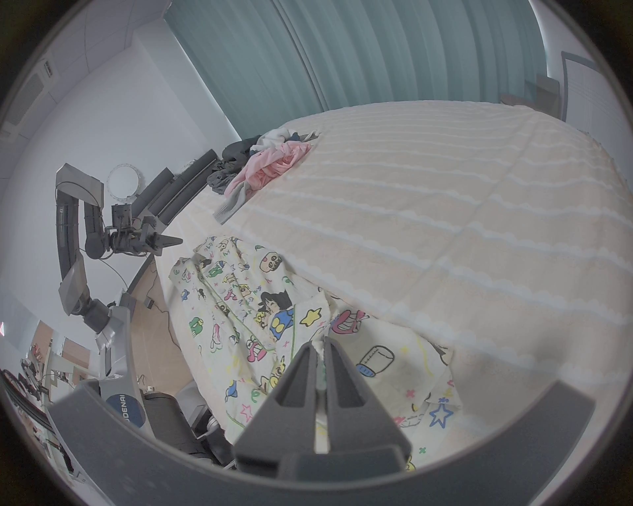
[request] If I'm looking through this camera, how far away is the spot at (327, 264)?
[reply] 0.267 m
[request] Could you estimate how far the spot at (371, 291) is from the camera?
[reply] 0.215 m
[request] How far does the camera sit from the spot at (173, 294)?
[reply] 0.403 m
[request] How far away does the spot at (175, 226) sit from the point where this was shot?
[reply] 0.768 m
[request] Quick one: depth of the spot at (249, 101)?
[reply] 1.525 m
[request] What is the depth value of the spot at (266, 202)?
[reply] 0.460 m
